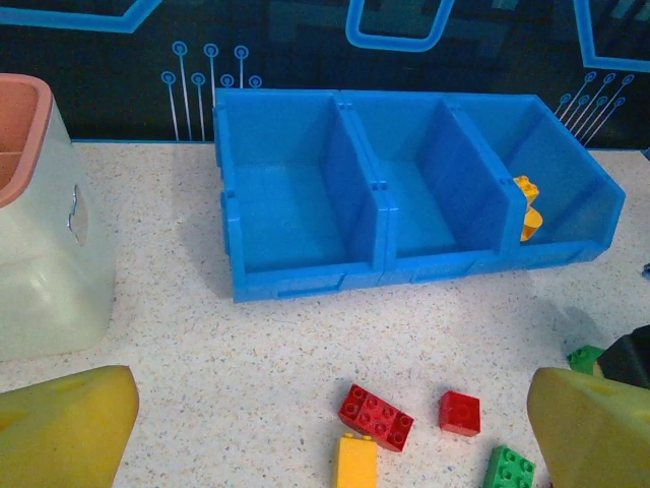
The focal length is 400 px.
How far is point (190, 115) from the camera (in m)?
0.551
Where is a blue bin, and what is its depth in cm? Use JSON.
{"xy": [305, 277], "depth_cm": 37.9}
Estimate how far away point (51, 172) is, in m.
0.263
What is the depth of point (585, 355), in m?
0.420
